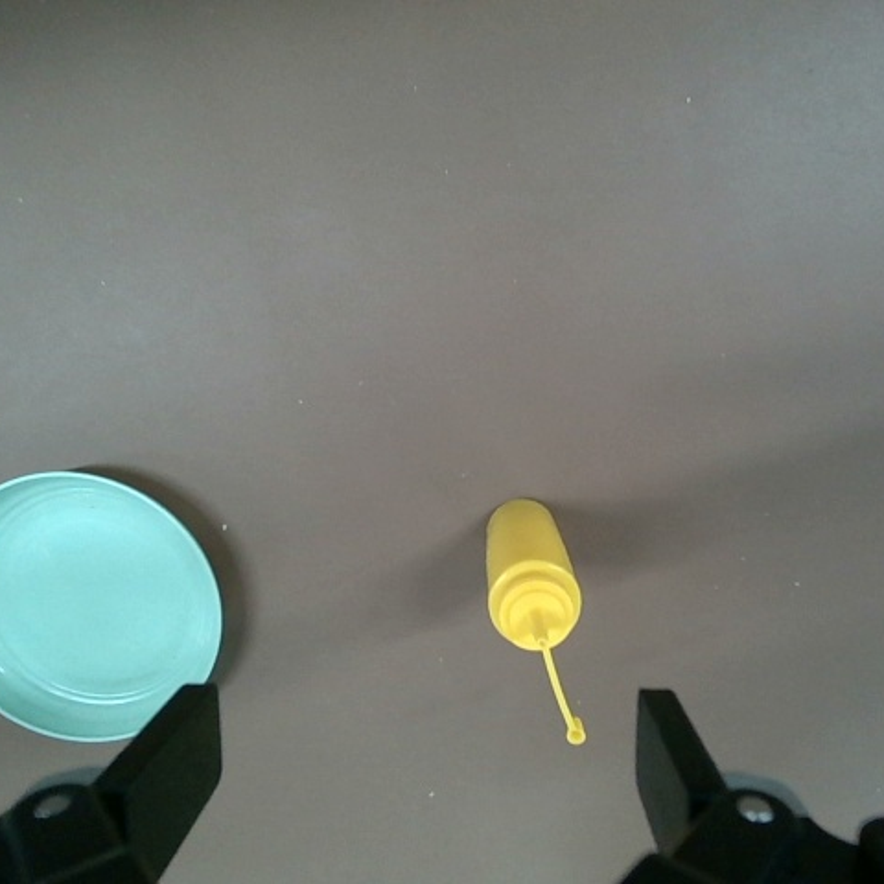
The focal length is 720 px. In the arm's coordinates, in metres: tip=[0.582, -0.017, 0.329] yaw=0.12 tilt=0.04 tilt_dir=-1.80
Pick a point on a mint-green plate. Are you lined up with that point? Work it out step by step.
Mint-green plate: pixel (78, 612)
Going straight down, the gripper lands at: (468, 456)
Gap right in the picture ≈ -0.283 m
Gap up in the picture ≈ -0.110 m
Picture right, in the arm's axes = (cos(yaw), sin(yaw)) = (cos(0.12), sin(0.12)) = (0.993, 0.120)
Picture up, in the arm's axes = (-sin(yaw), cos(yaw)) = (-0.120, 0.993)
Move = gap right * picture right + gap up * picture up = -0.283 * (0.993, 0.120) + (-0.110) * (-0.120, 0.993) = (-0.268, -0.143) m
Goal = tip + move = (0.582, -0.017) + (-0.268, -0.143) = (0.314, -0.160) m
Length of the move = sqrt((-0.268)^2 + (-0.143)^2) = 0.304 m
Lined up (within 0.02 m)? 0.304 >= 0.02, so no
